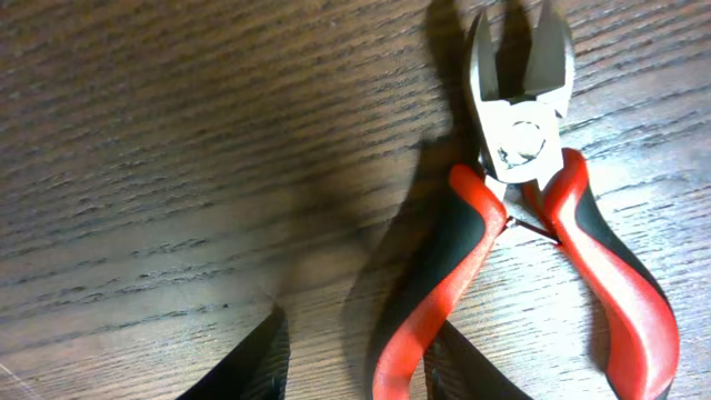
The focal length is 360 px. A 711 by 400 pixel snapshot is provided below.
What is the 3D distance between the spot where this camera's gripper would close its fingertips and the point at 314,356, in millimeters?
16

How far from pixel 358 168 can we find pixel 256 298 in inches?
1.74

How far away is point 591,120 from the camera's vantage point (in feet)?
0.237

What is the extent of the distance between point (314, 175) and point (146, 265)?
1.93 inches

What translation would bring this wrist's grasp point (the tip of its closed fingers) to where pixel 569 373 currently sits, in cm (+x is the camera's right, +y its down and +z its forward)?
(6.4, 1.7, 1.1)

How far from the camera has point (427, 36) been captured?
0.066 m

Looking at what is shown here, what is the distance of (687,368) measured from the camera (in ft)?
0.342

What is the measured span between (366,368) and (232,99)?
8.1 centimetres

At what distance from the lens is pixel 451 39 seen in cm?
6.6

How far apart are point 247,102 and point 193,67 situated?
11mm

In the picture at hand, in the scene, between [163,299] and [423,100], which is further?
[163,299]

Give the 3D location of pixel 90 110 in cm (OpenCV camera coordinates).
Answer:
(-5.2, -1.8, 7.1)

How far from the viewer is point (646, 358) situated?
0.085 metres

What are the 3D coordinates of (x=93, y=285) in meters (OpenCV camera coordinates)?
(-0.066, 0.022, 0.091)

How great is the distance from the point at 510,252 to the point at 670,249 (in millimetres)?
39

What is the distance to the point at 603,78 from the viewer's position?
69 millimetres

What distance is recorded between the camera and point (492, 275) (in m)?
0.089

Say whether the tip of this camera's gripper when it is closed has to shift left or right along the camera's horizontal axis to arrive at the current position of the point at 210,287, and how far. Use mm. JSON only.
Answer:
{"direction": "left", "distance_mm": 36}

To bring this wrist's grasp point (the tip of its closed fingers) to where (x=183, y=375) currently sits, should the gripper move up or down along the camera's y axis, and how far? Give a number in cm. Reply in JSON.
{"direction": "down", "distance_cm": 1.7}

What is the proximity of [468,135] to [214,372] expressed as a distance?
66 millimetres

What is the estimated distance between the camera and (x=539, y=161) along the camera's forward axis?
0.068 meters

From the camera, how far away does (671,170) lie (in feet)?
0.252

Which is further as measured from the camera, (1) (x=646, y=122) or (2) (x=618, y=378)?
(2) (x=618, y=378)

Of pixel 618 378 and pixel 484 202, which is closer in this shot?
pixel 484 202

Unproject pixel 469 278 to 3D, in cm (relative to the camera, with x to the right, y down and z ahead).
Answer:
(2.5, 1.7, 7.7)
